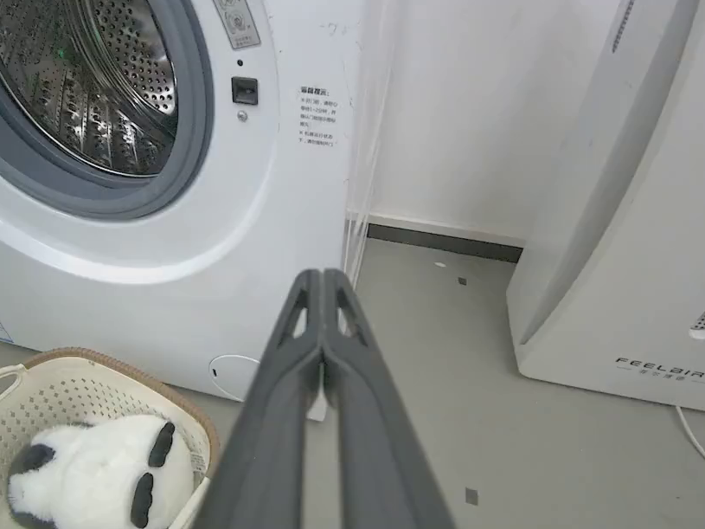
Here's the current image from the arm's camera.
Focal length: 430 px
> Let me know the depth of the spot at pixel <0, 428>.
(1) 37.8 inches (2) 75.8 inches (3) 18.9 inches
3
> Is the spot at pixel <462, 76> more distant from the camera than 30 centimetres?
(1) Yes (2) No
1
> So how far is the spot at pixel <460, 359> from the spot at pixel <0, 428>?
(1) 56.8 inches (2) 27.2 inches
2
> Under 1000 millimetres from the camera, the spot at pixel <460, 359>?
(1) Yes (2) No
1
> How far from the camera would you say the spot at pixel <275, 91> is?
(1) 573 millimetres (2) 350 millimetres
2
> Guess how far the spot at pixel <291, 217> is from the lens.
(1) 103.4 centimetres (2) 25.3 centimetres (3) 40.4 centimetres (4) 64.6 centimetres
3
